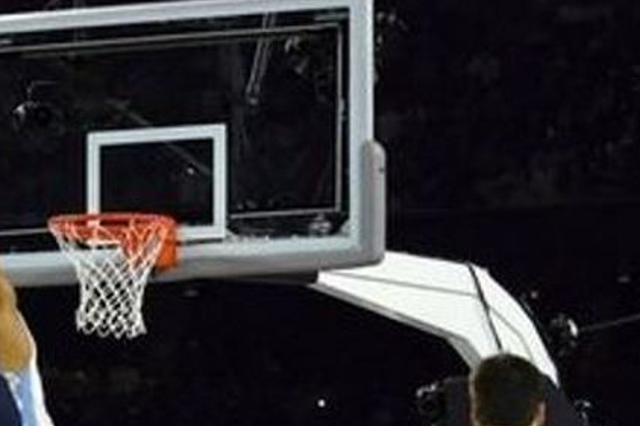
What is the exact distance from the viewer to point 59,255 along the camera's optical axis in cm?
1621

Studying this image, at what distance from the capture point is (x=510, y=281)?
2975 cm

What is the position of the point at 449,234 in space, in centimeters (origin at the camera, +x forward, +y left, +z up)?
(2901, -113, -19)

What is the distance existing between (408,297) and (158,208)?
143cm

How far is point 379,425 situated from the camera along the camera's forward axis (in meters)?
30.4

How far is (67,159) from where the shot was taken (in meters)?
17.3

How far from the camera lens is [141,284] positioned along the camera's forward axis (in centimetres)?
1621

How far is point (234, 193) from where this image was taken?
16630mm

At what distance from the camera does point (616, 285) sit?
30.8 metres

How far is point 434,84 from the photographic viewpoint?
98.6 feet

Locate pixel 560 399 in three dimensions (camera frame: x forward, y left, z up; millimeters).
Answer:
(15290, -1099, -854)

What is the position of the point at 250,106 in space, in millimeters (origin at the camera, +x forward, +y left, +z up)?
(16862, 349, 538)

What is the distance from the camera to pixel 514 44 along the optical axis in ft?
100

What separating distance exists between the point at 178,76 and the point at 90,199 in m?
0.83

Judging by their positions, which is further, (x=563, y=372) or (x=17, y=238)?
(x=563, y=372)

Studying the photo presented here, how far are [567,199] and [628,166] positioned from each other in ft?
2.03

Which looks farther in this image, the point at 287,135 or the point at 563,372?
the point at 563,372

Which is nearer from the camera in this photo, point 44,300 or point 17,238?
point 17,238

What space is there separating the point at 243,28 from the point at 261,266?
142cm

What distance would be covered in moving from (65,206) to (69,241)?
46.8 inches

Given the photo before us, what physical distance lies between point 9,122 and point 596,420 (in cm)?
1339
